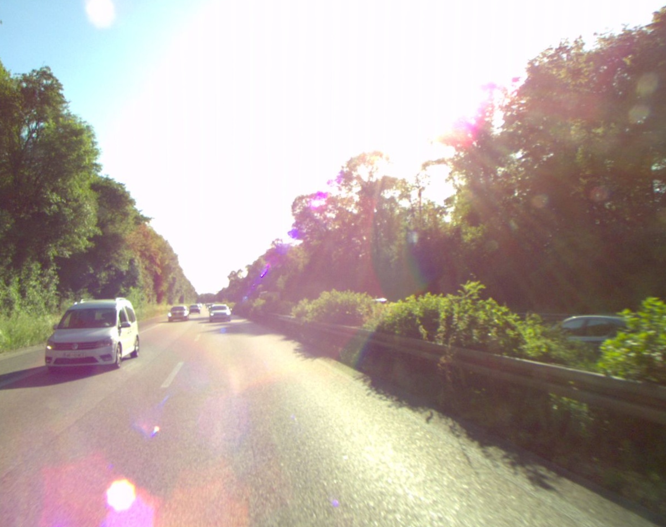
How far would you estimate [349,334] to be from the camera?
13.9 meters

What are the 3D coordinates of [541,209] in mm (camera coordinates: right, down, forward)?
(13228, -3360, 37252)

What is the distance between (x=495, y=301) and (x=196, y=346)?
88.7ft

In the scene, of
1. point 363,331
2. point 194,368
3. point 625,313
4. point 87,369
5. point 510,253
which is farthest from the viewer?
point 510,253

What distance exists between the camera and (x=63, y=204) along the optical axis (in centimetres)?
2965

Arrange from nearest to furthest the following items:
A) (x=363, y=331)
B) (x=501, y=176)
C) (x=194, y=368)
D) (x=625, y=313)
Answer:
(x=194, y=368) → (x=363, y=331) → (x=625, y=313) → (x=501, y=176)

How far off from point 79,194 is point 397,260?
30530 millimetres

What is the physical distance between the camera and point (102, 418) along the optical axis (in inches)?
271

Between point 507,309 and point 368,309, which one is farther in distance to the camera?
point 507,309

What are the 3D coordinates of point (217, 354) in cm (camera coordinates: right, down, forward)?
(-382, 293, 1565)

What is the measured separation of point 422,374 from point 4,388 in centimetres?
928

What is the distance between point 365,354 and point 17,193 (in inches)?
1255

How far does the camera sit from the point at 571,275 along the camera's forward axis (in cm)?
3468

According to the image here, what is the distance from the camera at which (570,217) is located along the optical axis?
3788 cm

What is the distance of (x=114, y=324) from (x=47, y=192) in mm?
19421

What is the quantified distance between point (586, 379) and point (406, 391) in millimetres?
2872

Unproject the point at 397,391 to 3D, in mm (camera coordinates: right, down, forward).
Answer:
(1017, 2228, 8910)

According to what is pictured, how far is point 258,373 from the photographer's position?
37.2 feet

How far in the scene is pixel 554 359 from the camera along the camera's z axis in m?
6.93

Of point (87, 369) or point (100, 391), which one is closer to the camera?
point (100, 391)

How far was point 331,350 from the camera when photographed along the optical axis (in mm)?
15037

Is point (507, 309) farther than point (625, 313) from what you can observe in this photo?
Yes

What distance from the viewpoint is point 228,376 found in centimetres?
1101
